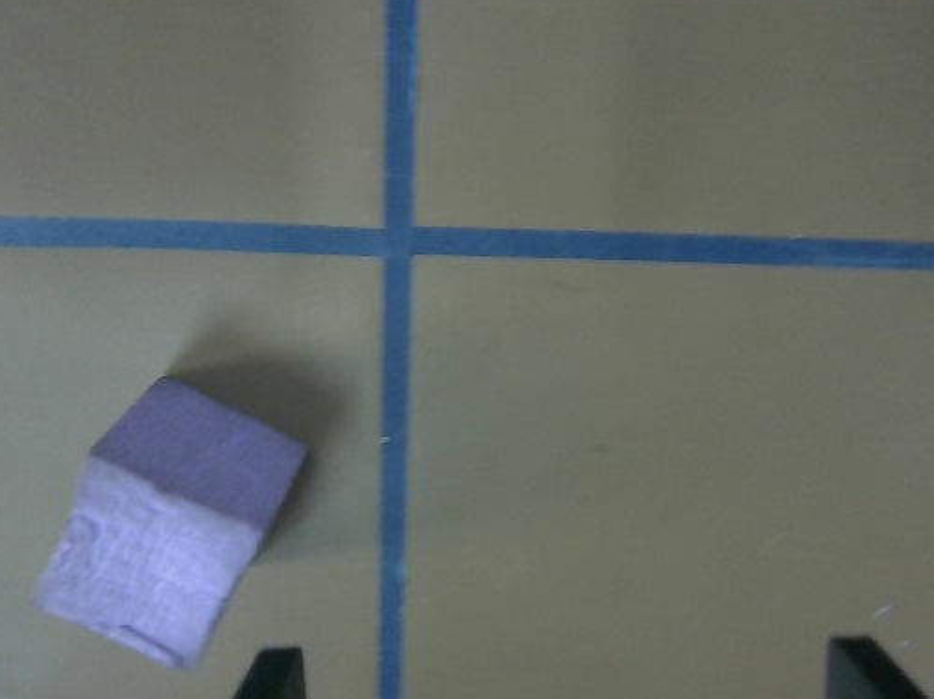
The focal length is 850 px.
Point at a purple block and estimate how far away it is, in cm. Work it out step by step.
Position in the image: (168, 519)
Edge pixels: (109, 638), (223, 404)
Size in pixels = sqrt((223 - 109)^2 + (638 - 404)^2) = 260 px
Real size ≈ 8.3 cm
Depth = focal length * real size / size in pixels = 850 * 8.3 / 260 = 27.1 cm
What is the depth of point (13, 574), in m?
0.335
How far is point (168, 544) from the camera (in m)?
0.258
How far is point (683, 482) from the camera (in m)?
0.323
